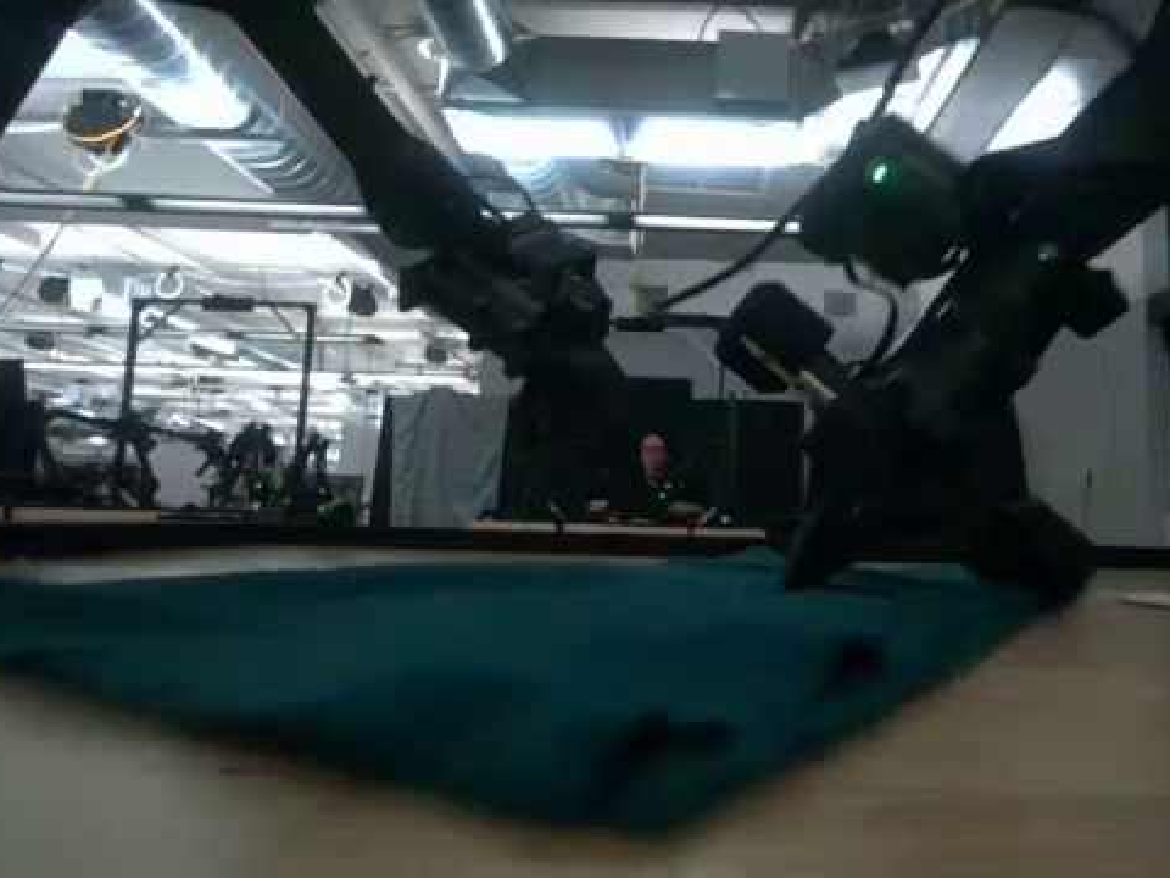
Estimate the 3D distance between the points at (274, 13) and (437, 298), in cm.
21.7
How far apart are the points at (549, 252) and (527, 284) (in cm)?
2.8
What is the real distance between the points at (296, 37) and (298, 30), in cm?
0.6
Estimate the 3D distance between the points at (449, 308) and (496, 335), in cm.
5.1
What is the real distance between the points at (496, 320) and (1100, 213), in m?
0.43
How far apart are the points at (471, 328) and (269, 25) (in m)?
0.24
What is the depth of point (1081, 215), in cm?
36.7
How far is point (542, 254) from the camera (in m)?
0.56
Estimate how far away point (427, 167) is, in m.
0.61
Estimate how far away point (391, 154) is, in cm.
59.5
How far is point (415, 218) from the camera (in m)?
0.61
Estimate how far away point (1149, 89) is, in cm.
37.9
